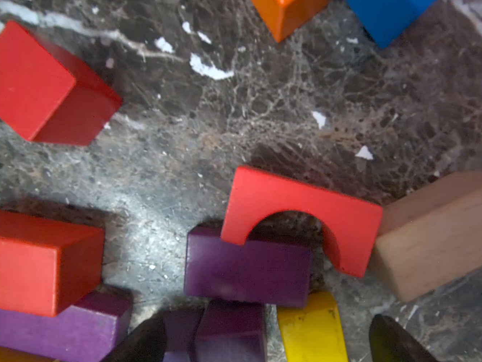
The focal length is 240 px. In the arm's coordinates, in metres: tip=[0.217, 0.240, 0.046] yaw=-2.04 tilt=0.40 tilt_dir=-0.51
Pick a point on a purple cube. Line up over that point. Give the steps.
Purple cube: pixel (261, 272)
Spot straight below the gripper: (264, 305)
Gap right in the image ≈ -0.002 m
Gap up in the image ≈ 0.016 m
Image right, in the arm's axes = (cos(yaw), sin(yaw)) = (cos(-2.04), sin(-2.04)) = (-0.452, -0.892)
Image up, in the arm's axes = (-sin(yaw), cos(yaw)) = (0.892, -0.452)
Move = gap right * image right + gap up * image up = -0.002 * (-0.452, -0.892) + 0.016 * (0.892, -0.452) = (0.015, -0.005) m
Target = tip + move = (0.217, 0.240) + (0.015, -0.005) = (0.232, 0.235) m
Distance to move = sqrt(0.015^2 + (-0.005)^2) = 0.016 m
Lined up to begin with (within 0.02 m)? 0.016 < 0.02, so yes
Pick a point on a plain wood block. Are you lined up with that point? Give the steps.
Plain wood block: pixel (460, 222)
Spot straight below the gripper: (264, 305)
Gap right in the image ≈ 0.078 m
Gap up in the image ≈ 0.040 m
Image right, in the arm's axes = (cos(yaw), sin(yaw)) = (cos(-2.04), sin(-2.04)) = (-0.452, -0.892)
Image up, in the arm's axes = (-sin(yaw), cos(yaw)) = (0.892, -0.452)
Move = gap right * image right + gap up * image up = 0.078 * (-0.452, -0.892) + 0.040 * (0.892, -0.452) = (0.000, -0.088) m
Target = tip + move = (0.217, 0.240) + (0.000, -0.088) = (0.217, 0.152) m
Distance to move = sqrt(0.000^2 + (-0.088)^2) = 0.088 m
Lined up (within 0.02 m)? 0.088 >= 0.02, so no
